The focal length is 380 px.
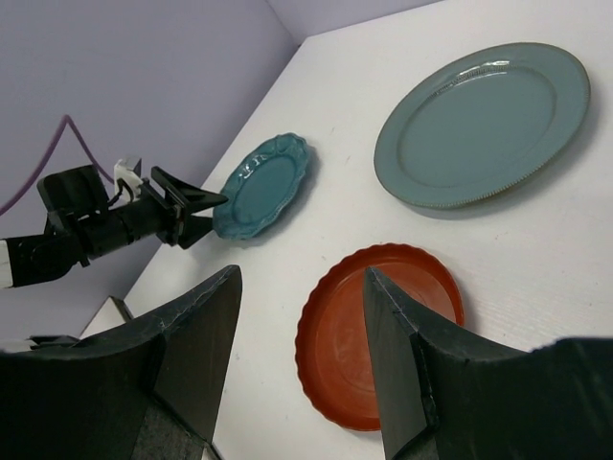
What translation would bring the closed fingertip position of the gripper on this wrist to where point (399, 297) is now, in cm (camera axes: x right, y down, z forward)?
(3.0, 0.1, -4.1)

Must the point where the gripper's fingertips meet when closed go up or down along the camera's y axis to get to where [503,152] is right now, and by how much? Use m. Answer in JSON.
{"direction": "up", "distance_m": 0.091}

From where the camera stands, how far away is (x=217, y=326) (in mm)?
116

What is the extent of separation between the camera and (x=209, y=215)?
685mm

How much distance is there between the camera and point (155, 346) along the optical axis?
74 millimetres

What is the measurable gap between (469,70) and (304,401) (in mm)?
413

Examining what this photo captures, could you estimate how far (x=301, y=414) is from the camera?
36.1cm

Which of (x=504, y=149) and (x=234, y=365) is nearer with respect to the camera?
(x=504, y=149)

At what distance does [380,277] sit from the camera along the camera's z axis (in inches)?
5.05

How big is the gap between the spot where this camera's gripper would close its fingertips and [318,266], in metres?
0.303

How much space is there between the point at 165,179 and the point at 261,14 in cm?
50.5

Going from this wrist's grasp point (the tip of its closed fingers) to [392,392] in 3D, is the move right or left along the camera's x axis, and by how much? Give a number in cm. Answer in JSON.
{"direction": "right", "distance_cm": 2.5}

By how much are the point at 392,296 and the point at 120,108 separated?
2.489ft

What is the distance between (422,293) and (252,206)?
34.3cm

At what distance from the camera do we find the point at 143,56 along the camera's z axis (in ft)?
2.347

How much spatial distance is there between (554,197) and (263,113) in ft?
1.962

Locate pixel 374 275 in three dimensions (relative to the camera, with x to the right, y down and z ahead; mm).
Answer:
(21, 17, 131)

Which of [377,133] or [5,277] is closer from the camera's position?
[5,277]

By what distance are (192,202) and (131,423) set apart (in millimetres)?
522

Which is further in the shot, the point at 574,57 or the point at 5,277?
the point at 5,277

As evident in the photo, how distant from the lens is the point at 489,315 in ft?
0.989

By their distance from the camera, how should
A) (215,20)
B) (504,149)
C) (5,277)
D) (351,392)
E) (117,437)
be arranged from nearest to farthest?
(117,437), (351,392), (504,149), (5,277), (215,20)

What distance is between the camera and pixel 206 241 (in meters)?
0.654

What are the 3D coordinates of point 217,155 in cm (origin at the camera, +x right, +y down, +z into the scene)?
(-22.0, -16.2, 85.1)

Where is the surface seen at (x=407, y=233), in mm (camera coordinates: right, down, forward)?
(97, 6, 395)

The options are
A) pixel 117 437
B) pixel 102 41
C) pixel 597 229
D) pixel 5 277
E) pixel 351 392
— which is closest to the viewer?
pixel 117 437

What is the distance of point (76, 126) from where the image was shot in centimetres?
67.1
